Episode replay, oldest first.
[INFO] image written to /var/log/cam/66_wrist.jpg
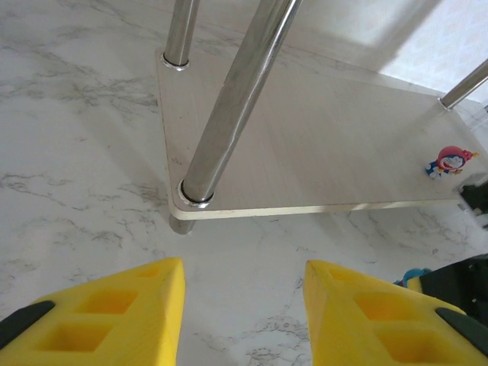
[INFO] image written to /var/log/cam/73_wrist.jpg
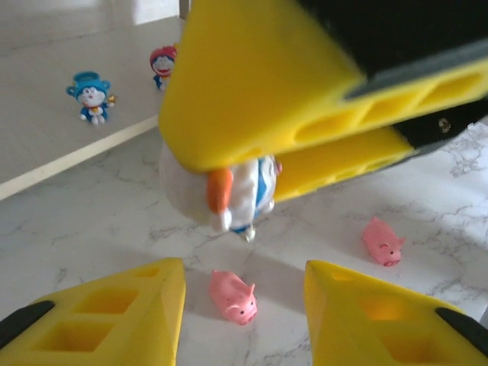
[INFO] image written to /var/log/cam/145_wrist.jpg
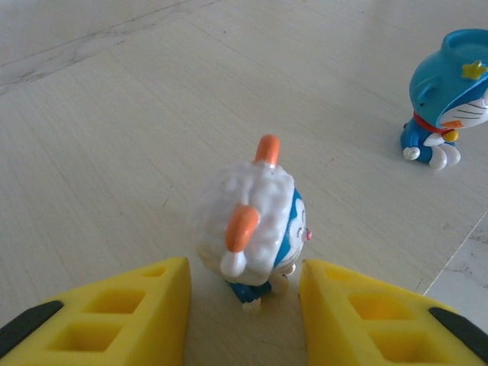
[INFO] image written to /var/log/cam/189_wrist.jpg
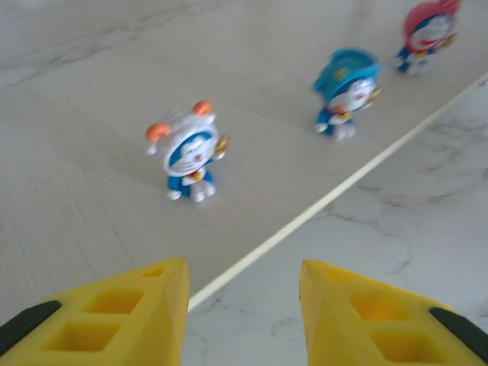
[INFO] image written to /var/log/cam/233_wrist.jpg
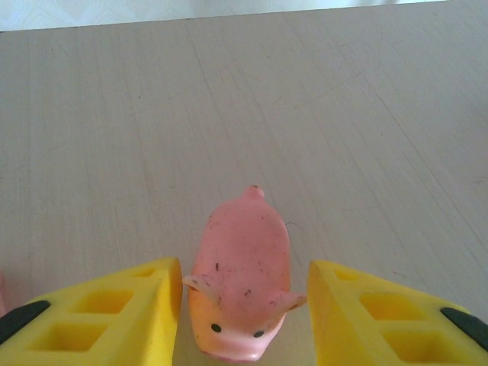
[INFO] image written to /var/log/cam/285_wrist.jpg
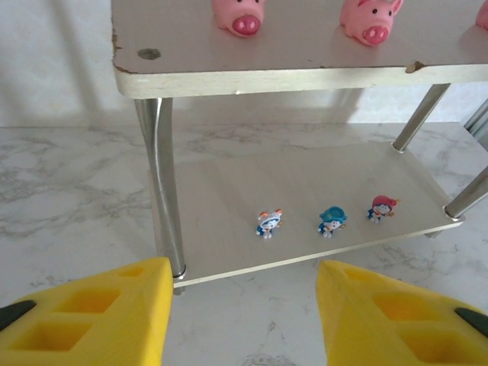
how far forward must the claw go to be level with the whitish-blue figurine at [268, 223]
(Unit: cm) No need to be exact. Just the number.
25
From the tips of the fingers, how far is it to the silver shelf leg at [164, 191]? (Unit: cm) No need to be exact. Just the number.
16
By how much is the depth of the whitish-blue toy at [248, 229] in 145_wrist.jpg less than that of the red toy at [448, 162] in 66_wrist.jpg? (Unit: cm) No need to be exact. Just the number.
29
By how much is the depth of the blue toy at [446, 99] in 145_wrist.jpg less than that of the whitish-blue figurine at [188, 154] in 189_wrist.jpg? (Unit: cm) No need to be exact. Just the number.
3
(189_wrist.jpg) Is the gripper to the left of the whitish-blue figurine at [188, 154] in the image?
nope
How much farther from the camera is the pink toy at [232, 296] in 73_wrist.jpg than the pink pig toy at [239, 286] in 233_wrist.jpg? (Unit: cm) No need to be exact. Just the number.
17
